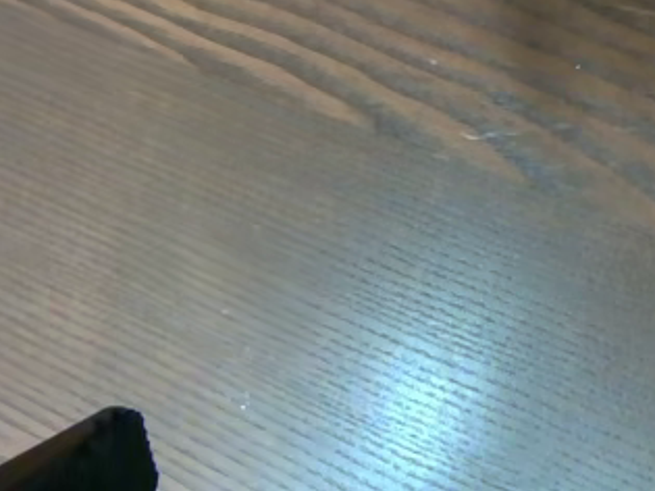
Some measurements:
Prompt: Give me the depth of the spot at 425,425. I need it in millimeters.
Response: That's 260 mm.

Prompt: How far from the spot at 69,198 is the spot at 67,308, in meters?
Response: 0.047 m

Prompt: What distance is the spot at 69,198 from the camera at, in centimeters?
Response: It's 30.0 cm away.

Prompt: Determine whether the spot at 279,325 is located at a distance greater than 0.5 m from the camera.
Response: No.

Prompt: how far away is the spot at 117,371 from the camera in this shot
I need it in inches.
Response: I'd estimate 12.0 in.

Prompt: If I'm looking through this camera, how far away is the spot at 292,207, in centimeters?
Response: Maybe 26.6 cm.

